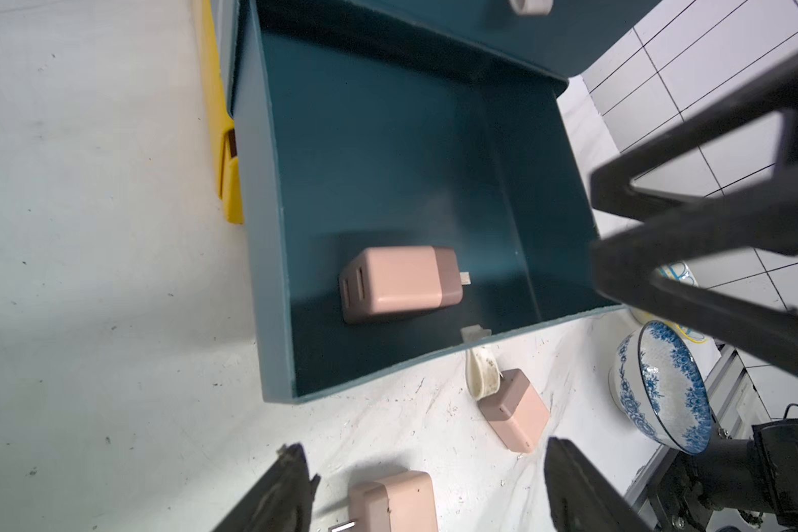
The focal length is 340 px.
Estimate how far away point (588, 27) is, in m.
0.163
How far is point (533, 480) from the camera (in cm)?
28.0
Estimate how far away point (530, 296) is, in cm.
22.5
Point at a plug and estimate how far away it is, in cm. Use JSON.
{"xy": [396, 281], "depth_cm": 13.2}
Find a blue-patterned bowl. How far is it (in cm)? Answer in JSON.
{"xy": [643, 394], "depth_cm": 31.9}
